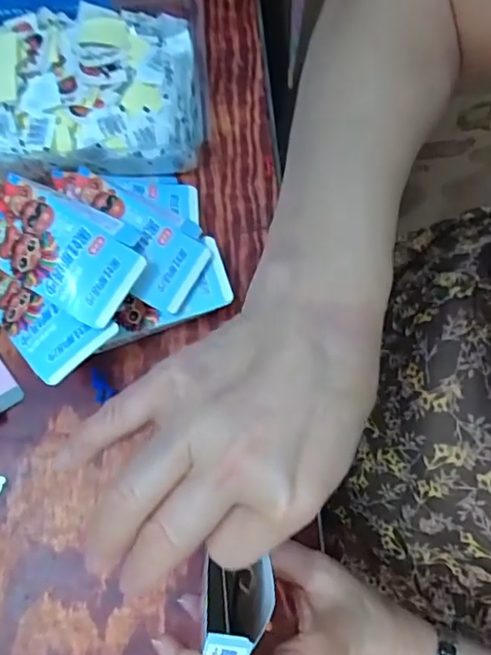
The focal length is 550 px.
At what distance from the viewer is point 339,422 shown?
0.659ft

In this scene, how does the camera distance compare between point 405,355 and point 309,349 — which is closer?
point 309,349

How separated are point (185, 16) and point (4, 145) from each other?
0.204 metres

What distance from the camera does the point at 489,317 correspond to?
354 mm

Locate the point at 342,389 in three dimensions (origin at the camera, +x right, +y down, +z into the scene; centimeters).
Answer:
(3.6, 2.3, 20.3)

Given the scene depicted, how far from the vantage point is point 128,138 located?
47.3cm

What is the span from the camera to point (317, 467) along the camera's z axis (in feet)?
0.645

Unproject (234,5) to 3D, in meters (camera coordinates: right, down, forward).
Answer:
(-0.012, -0.328, 0.579)

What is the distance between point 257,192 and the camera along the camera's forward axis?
49.8 cm

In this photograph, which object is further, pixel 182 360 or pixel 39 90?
pixel 39 90

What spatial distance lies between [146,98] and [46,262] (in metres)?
0.183

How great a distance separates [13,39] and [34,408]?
1.053 feet

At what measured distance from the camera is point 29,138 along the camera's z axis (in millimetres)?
466

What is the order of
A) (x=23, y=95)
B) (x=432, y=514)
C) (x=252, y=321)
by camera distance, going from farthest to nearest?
(x=23, y=95)
(x=432, y=514)
(x=252, y=321)

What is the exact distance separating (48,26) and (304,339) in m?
0.448

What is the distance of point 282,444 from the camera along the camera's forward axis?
0.190m

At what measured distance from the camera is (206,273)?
444 millimetres

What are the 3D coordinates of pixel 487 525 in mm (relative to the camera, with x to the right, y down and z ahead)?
(150, 123, 344)

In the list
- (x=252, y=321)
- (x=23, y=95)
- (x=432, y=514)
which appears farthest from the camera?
(x=23, y=95)

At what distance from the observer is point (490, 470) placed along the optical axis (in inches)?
13.20

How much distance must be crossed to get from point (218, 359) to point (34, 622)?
309 mm

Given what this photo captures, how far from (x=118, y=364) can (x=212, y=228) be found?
147mm

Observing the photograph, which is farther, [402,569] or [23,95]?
[23,95]
